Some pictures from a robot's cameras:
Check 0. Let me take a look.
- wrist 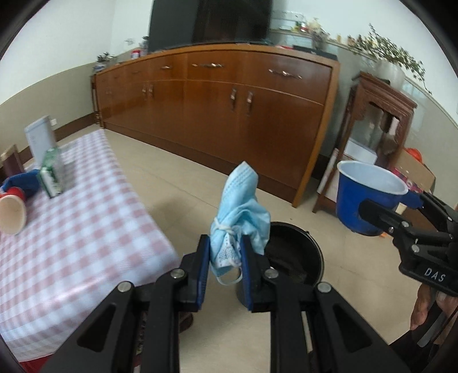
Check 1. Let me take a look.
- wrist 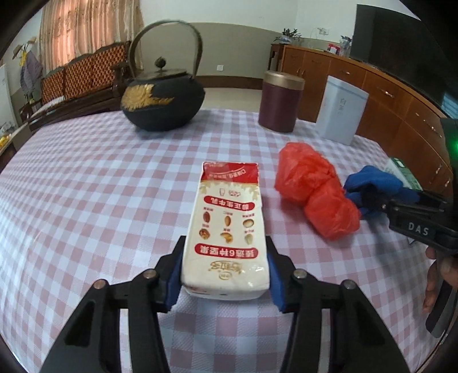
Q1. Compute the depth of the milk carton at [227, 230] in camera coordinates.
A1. About 11.1 centimeters

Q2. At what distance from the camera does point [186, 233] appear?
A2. About 14.6 centimeters

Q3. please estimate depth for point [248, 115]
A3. About 32.4 centimeters

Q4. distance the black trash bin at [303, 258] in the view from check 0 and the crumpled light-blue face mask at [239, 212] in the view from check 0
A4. About 47.7 centimeters

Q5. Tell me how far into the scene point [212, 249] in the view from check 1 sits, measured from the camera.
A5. About 9.9 centimeters

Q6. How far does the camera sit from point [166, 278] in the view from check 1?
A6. About 7.1 centimeters

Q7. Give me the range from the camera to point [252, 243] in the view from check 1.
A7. About 10.4 centimeters

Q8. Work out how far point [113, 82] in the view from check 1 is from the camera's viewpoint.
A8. About 122.5 centimeters

